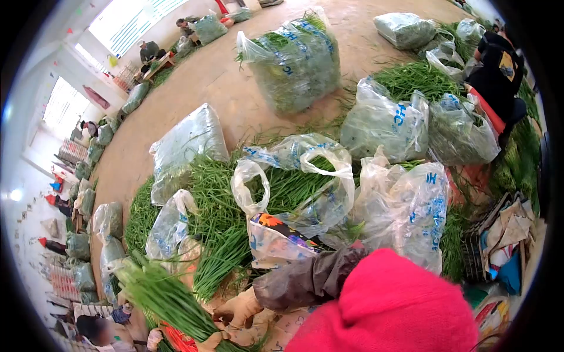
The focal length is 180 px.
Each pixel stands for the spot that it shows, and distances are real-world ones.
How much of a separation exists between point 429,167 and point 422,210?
0.615ft

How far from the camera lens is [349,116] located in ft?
2.96

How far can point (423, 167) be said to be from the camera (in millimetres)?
555

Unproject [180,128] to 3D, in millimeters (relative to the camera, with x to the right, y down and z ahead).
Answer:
(-681, -350, 1112)

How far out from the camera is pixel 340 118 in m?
1.12

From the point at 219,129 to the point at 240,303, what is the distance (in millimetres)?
1080

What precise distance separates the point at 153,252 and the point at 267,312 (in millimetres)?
838

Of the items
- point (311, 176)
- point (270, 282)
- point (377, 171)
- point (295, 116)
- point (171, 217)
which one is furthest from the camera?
point (295, 116)

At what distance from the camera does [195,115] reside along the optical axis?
1143mm

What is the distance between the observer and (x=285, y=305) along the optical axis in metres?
0.31

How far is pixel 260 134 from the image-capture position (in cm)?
125.1

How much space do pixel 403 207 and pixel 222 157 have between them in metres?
0.99

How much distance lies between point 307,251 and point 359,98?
0.77 m

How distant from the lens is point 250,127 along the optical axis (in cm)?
131.7

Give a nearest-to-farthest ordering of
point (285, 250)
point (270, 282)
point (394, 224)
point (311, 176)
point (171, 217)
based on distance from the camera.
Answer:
point (270, 282)
point (285, 250)
point (394, 224)
point (311, 176)
point (171, 217)

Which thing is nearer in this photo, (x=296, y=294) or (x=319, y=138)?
(x=296, y=294)

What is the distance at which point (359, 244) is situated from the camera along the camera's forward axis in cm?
50.7

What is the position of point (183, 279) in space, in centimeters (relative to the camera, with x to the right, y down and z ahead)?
(-46.1, 50.5, 70.1)

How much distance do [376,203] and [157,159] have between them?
1.36 metres

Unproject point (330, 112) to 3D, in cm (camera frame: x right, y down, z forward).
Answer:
(37.2, -45.2, 115.1)

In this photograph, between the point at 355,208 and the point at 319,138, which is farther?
the point at 319,138

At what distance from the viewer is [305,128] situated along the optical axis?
116.3 cm

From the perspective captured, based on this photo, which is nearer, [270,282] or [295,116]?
[270,282]
